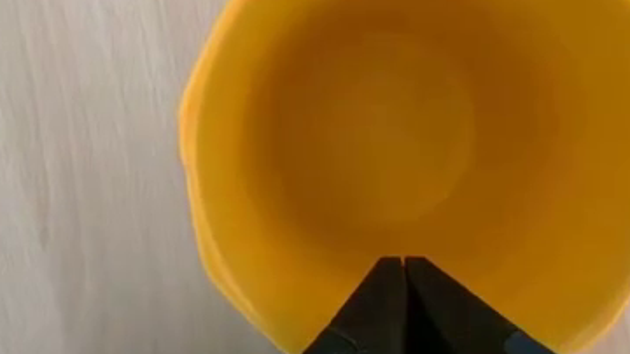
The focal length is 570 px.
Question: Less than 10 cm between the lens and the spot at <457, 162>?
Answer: no

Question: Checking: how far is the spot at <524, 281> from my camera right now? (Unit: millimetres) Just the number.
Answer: 126

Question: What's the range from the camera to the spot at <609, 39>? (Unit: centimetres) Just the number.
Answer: 10.3

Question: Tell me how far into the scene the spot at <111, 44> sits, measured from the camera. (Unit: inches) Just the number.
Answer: 7.4

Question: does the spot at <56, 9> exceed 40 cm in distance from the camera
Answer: no

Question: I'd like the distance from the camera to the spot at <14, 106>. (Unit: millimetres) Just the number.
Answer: 191

